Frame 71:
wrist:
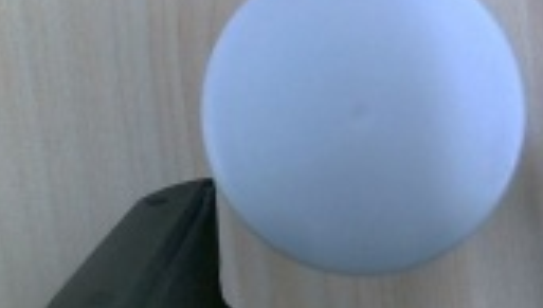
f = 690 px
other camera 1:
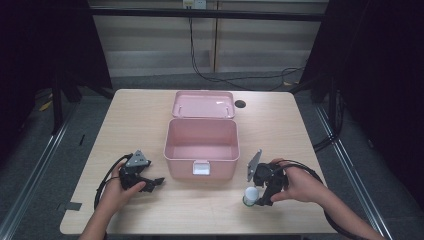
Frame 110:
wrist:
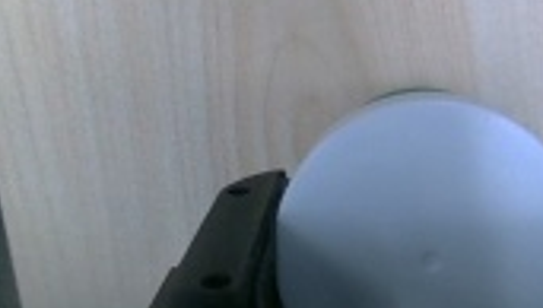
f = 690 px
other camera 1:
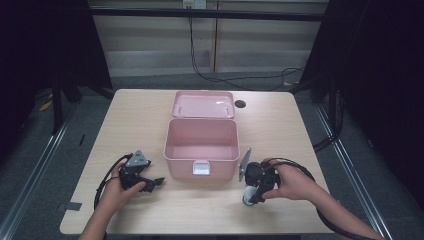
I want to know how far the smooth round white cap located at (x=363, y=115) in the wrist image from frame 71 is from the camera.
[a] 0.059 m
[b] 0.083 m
b

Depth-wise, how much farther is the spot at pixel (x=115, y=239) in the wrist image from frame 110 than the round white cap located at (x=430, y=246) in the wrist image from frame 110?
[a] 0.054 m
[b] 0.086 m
b

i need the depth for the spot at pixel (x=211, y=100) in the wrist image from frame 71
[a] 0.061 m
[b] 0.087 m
b

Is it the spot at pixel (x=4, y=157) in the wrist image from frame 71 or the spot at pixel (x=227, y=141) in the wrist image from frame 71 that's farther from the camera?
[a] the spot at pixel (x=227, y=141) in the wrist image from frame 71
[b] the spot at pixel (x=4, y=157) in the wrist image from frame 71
b

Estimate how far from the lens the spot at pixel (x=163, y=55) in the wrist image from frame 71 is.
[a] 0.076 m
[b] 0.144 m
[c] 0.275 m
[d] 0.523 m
b

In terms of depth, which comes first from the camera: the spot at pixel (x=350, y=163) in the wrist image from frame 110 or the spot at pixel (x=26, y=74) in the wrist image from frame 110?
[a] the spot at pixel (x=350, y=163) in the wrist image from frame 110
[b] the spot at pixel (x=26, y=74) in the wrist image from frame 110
a

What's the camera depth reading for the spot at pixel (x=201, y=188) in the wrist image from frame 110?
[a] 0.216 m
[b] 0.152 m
b

